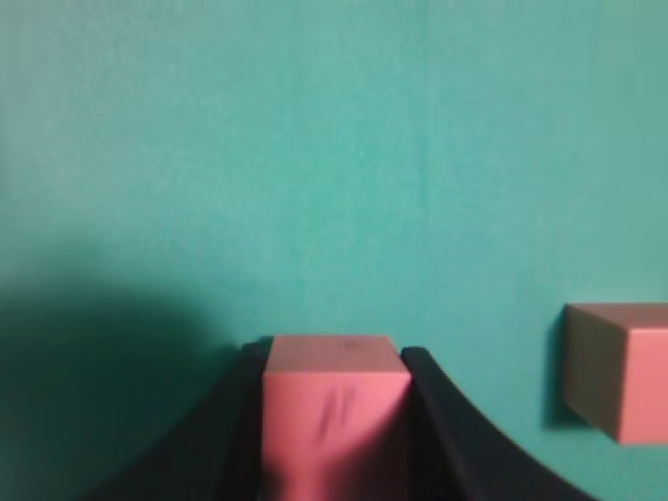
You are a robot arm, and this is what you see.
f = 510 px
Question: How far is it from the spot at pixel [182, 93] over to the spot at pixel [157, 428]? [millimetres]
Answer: 96 mm

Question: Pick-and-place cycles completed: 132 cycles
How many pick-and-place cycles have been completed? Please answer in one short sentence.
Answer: A total of 132 cycles have been completed.

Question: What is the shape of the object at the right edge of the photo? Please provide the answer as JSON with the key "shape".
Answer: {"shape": "cube"}

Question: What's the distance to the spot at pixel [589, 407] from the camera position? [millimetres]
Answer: 142 mm

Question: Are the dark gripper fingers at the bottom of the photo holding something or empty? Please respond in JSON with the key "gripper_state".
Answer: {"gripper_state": "holding something"}

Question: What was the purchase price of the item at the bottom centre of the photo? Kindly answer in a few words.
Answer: The photo cannot show that.

